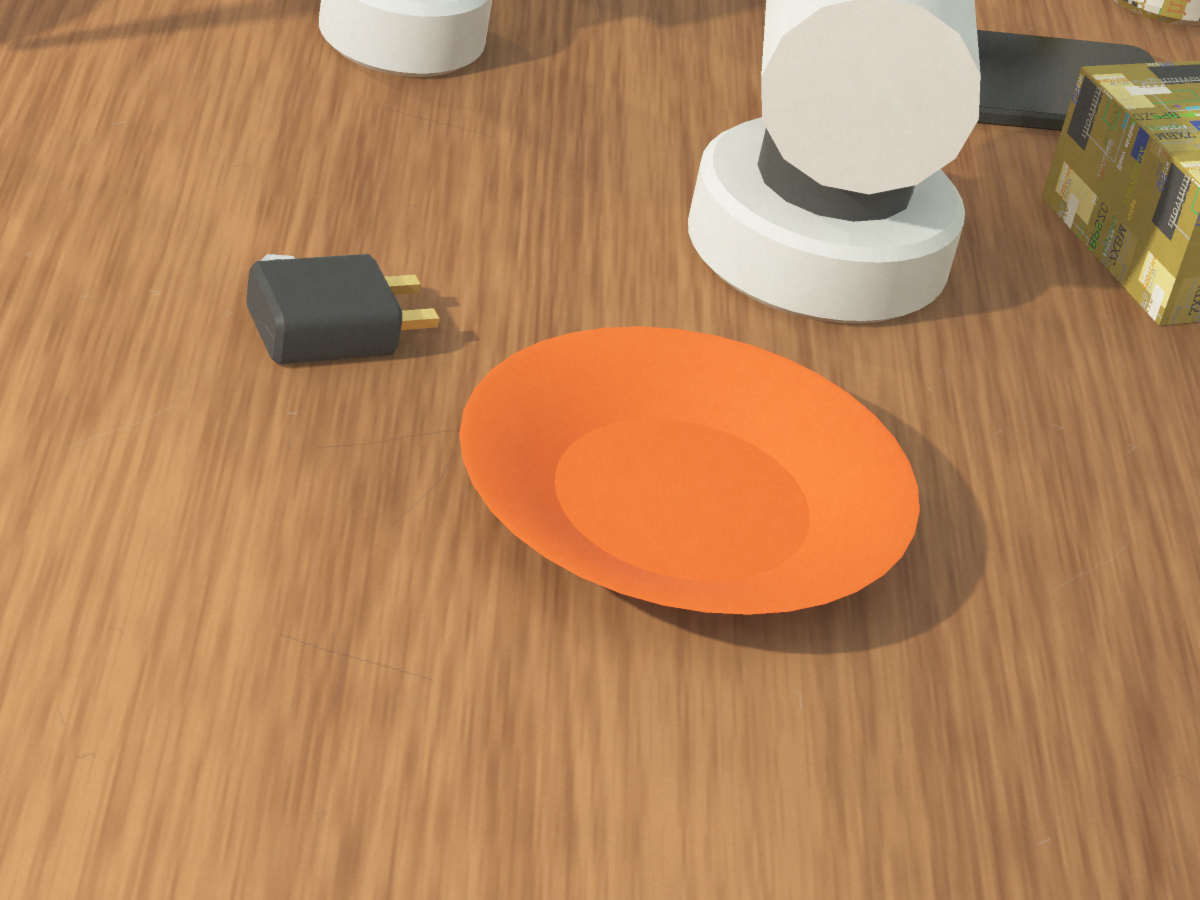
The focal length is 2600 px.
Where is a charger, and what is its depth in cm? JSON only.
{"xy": [331, 308], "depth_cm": 91.4}
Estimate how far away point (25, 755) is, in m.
0.747
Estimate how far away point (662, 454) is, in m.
0.908
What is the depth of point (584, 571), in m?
0.824
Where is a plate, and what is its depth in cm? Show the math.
Location: (689, 470)
Edges: (460, 432), (919, 508)
Apparent size = sqrt((919 - 460)^2 + (508 - 432)^2) = 465 px
Actual size: about 15.7 cm
Depth = focal length * actual size / apparent size = 2600 * 15.7 / 465 = 87.8 cm
